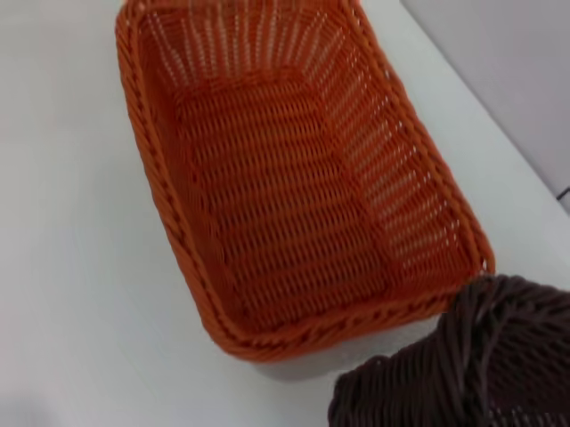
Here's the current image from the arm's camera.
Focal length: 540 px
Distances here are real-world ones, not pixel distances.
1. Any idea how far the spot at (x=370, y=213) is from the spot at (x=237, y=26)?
7.8 inches
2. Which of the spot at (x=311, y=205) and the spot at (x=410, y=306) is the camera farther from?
the spot at (x=311, y=205)
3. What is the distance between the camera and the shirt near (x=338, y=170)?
not in view
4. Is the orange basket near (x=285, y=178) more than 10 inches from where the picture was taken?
yep
